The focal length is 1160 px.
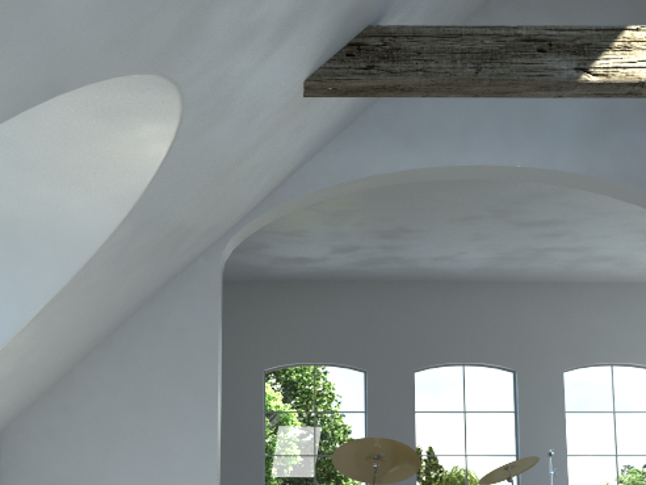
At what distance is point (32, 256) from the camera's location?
427 cm

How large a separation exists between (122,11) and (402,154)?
3.11 metres

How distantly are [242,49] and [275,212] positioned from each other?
216 cm

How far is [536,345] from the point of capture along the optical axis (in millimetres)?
10827

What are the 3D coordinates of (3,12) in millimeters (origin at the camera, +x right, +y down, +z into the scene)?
(-660, -474, 2395)

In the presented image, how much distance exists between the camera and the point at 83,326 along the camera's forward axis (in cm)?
502

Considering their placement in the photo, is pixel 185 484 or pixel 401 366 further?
pixel 401 366

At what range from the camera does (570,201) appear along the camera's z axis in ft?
26.0

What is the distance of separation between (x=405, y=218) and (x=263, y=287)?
2.79m

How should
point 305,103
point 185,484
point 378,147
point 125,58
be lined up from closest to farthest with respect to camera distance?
point 125,58 < point 305,103 < point 185,484 < point 378,147

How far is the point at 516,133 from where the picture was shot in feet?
19.1

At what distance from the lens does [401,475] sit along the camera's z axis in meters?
8.25

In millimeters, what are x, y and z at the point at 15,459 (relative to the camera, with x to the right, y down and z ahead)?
(-1448, 1019, 5426)

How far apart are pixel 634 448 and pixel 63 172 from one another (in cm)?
800

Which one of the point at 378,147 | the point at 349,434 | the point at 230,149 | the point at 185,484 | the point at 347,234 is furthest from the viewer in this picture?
the point at 349,434

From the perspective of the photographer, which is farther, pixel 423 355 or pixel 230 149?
pixel 423 355

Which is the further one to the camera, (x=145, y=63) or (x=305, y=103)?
(x=305, y=103)

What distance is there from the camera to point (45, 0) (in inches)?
98.0

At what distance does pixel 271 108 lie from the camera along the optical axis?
4.49 metres

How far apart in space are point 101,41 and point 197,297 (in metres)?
2.85

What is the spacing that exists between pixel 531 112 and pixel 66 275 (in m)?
2.65

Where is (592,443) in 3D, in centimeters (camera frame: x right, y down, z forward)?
(248, 185, 1076)

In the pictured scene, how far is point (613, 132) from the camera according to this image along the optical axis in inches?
230
